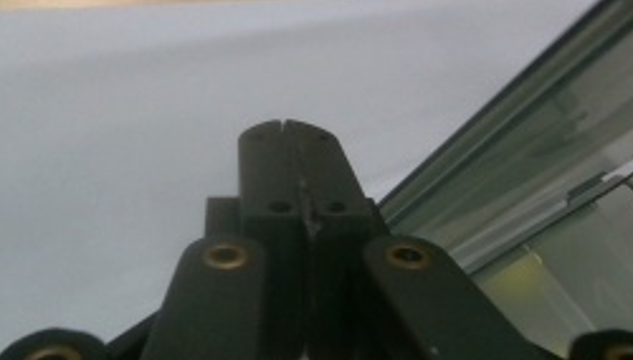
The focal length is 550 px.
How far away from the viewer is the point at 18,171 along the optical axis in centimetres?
16.8

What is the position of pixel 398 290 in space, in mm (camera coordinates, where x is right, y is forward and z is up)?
(9, 68, -13)

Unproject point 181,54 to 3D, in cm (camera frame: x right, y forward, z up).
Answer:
(-5.9, 23.1, 5.5)

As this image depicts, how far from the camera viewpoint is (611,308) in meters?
0.228

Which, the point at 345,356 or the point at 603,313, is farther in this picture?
the point at 603,313

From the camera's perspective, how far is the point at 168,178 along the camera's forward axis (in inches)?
7.63

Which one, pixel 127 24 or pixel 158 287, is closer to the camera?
pixel 158 287

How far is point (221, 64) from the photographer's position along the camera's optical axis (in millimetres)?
239

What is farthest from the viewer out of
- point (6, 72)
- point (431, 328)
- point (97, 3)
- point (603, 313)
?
point (97, 3)

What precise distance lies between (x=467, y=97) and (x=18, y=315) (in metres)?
0.246

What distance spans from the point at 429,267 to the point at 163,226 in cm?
12.8

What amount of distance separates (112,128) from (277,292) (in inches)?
5.50

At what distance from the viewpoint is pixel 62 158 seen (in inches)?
7.00

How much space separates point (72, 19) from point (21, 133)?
0.212 feet

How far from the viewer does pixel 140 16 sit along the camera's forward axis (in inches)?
9.17

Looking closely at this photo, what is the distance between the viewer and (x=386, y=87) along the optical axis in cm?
28.3

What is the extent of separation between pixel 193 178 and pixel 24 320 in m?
0.076

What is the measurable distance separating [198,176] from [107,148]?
0.035m

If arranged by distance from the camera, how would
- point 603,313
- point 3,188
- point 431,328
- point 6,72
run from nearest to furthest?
1. point 431,328
2. point 3,188
3. point 6,72
4. point 603,313

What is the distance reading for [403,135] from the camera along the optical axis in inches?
10.52

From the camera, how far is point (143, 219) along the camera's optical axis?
180 mm

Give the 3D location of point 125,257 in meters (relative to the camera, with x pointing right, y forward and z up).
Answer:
(-0.061, 0.170, -0.025)

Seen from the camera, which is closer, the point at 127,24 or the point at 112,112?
the point at 112,112
